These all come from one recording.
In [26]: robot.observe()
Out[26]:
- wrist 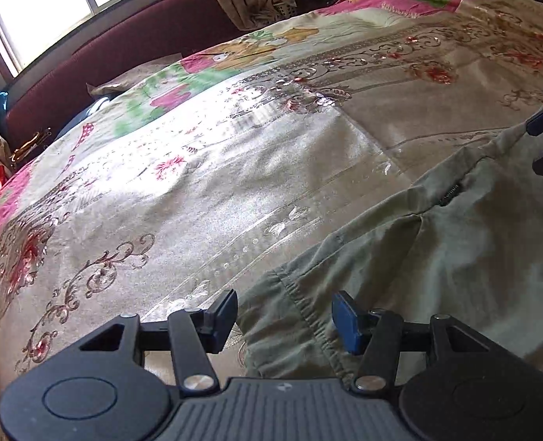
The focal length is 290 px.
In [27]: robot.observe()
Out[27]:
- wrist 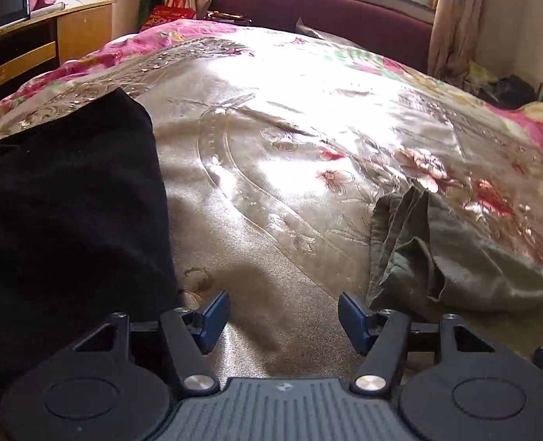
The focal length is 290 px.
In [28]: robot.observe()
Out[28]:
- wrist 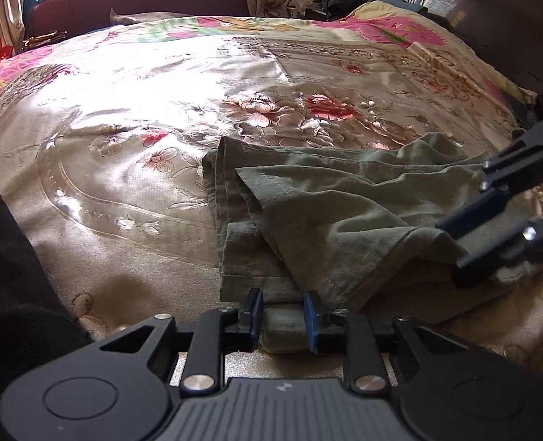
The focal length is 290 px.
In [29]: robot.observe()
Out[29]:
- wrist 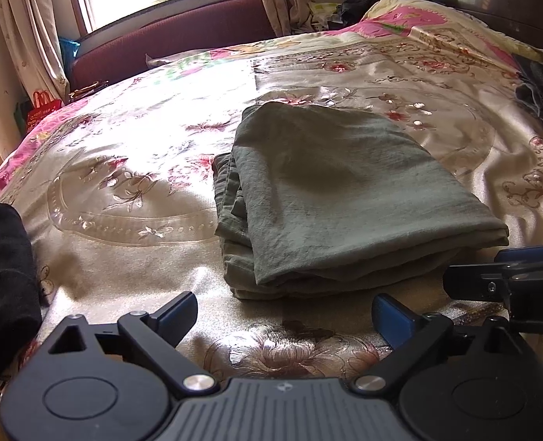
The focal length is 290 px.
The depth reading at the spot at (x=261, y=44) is 103.1cm.
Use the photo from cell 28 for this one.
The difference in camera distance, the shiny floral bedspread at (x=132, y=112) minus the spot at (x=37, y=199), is 11.3cm.
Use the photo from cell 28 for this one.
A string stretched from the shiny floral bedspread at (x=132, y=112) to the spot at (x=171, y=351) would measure 34.3cm.
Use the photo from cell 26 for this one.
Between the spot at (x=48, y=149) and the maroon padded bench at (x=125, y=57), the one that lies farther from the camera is the maroon padded bench at (x=125, y=57).
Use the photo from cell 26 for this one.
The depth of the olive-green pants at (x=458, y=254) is 16.3cm.
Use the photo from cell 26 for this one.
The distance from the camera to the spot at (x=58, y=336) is 20.3cm.
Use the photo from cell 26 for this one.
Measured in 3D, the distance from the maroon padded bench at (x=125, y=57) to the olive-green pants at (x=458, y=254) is 183.6cm.
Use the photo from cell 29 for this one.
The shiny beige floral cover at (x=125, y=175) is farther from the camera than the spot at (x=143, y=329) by 25.8cm.
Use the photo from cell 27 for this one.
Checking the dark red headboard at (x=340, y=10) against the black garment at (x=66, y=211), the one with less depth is the black garment.
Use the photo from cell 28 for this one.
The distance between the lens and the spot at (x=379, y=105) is 46.5cm.
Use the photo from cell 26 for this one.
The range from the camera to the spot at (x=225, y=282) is 21.3cm.
